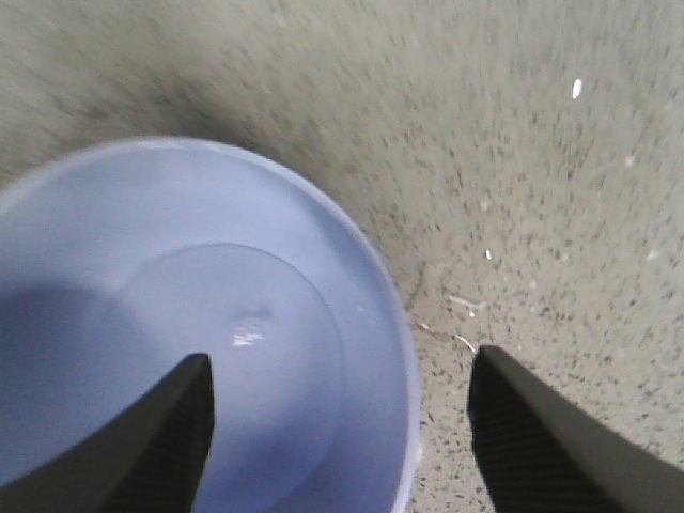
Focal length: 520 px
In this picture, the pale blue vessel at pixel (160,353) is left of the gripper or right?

left

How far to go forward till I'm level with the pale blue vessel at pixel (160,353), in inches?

3.2

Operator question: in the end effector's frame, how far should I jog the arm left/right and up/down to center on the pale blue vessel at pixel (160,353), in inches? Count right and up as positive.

-2.9, -1.7

